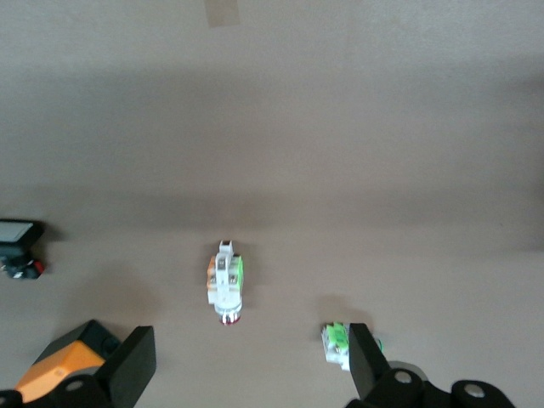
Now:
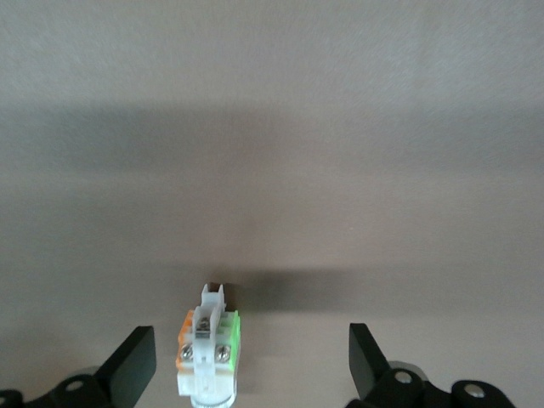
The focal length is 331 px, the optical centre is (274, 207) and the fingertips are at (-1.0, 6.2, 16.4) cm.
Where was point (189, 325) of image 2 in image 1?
[213, 264]
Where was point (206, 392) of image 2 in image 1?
[224, 301]
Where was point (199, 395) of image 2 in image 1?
[220, 303]
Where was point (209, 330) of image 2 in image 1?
[225, 266]
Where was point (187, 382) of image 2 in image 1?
[213, 295]
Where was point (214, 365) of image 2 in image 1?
[228, 285]
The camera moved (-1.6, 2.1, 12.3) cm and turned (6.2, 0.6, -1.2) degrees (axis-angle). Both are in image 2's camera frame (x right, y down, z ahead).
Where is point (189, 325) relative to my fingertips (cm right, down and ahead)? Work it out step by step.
In image 1: (213, 264)
Lens distortion: small, but the point shifts too little to triangulate reliably
Depth by eye: about 18.0 cm
Right of the camera = (x - centre x) * depth / focal length = (189 - 274) * 18.0 / 331 = -4.6 cm
Down from the camera = (y - centre y) * depth / focal length = (325 - 207) * 18.0 / 331 = 6.4 cm
Offset = (right, down, depth) - fingertips = (-4.6, 6.4, 18.0) - (-1.0, 6.2, 16.4) = (-3.6, 0.2, 1.6) cm
Between the fingers? no
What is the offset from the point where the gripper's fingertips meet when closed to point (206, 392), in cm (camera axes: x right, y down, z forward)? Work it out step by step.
In image 1: (224, 301)
Lens distortion: small
Corrected for the turn = (224, 301) rotated by (-6.2, -0.6, 1.2) degrees = (216, 340)
Shift in y = 340 - 392 = -52 px
Pixels from centre = 340 - 207 = 133 px
Depth = (focal length * move down - pixels from centre * move ahead) / shift = (331 * 2.1 - 133 * 12.3) / (-52) = (695.1 - 1635.9) / (-52) = -940.8 / (-52) = 18.1 cm
Right of the camera = (x - centre x) * depth / focal length = (206 - 274) * 18.1 / 331 = -3.7 cm
Down from the camera = (y - centre y) * depth / focal length = (392 - 207) * 18.1 / 331 = 10.1 cm
Offset = (right, down, depth) - fingertips = (-3.7, 10.1, 18.1) - (-1.0, 6.2, 16.4) = (-2.7, 3.9, 1.7) cm
Between the fingers? no
